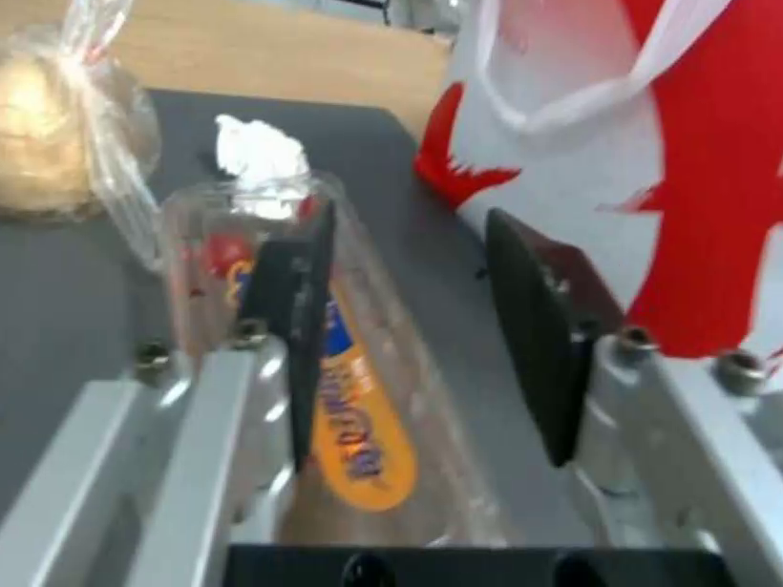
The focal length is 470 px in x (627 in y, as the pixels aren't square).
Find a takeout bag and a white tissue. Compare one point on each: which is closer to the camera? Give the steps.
Takeout bag: at (671, 197), depth ≈ 23.4 cm
White tissue: at (258, 154), depth ≈ 31.3 cm
Depths: 23.4 < 31.3
Closer to the camera: takeout bag
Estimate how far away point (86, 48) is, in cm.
25.5
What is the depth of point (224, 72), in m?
0.45
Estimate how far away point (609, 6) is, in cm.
23.2
